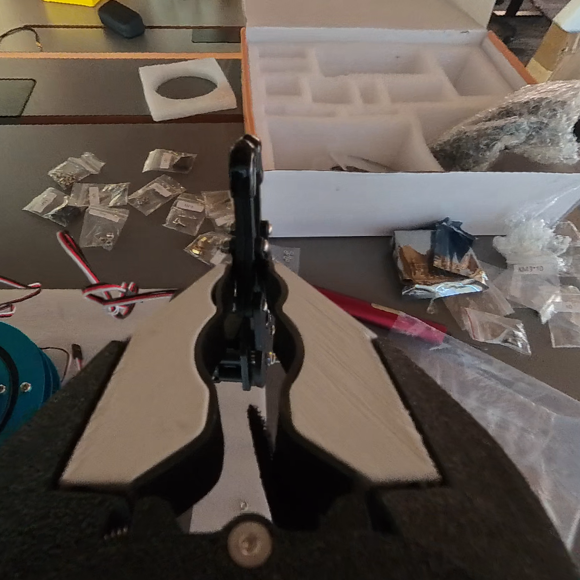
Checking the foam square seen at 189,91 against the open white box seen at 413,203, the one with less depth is the open white box.
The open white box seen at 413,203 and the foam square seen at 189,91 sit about 37.5 cm from each other.
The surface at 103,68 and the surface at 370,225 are 49.0 cm apart.
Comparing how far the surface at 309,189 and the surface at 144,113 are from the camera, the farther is the surface at 144,113.
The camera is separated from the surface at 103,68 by 57.1 cm.
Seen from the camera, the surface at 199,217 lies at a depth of 41.2 cm.
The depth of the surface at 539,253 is 40.4 cm.
